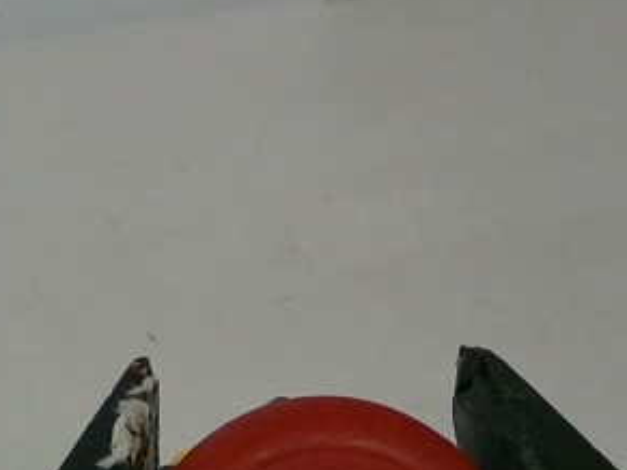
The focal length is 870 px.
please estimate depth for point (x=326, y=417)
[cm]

8.3

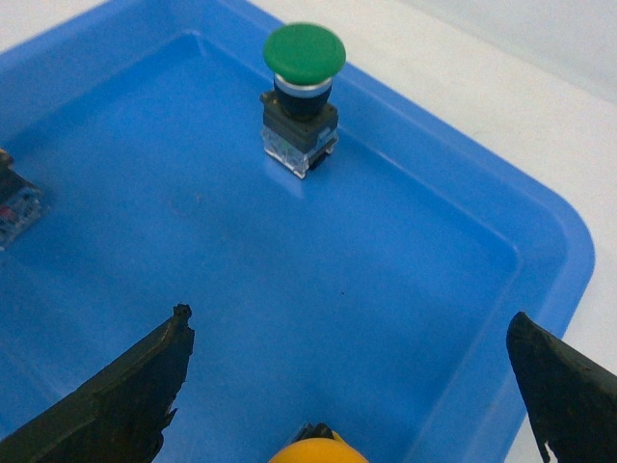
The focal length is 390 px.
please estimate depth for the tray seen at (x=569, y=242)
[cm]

19.3

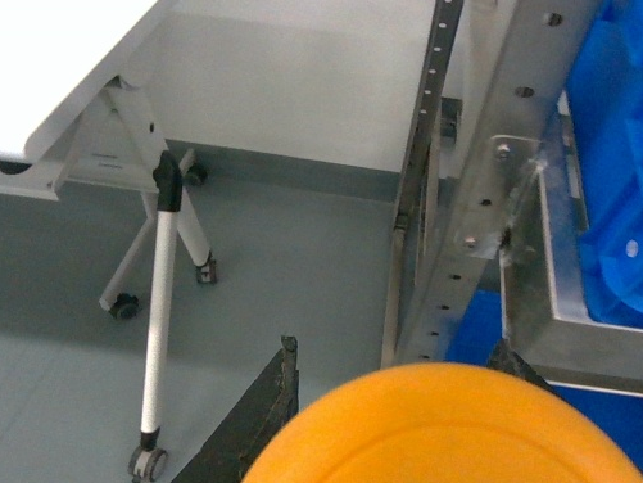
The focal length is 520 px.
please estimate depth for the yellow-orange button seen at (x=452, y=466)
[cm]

6.2

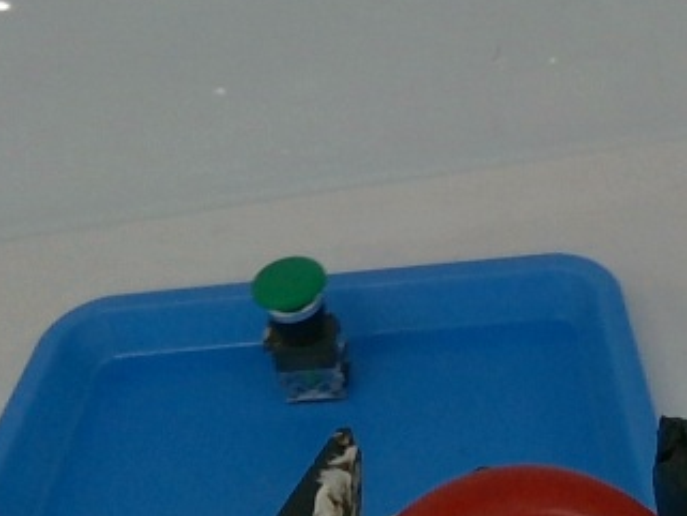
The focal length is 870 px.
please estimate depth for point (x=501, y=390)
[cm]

44.2

